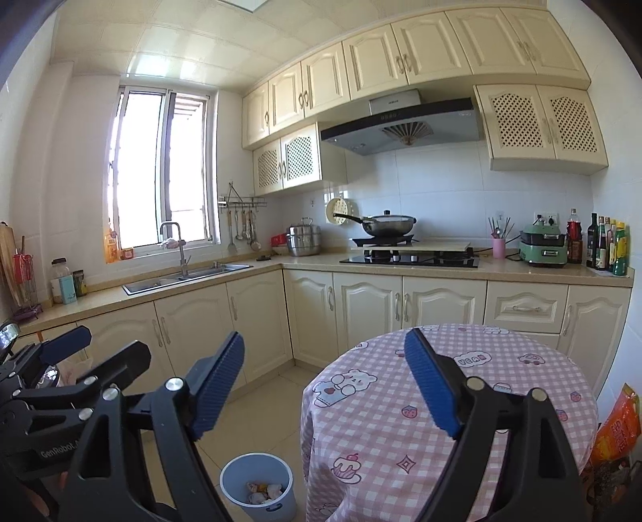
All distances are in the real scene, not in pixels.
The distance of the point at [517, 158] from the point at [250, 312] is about 1.73m.
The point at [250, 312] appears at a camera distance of 1.43m.
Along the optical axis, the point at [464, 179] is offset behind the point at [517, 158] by 0.46m.
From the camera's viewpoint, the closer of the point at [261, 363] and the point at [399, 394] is the point at [399, 394].
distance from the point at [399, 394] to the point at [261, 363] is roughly 1.31m
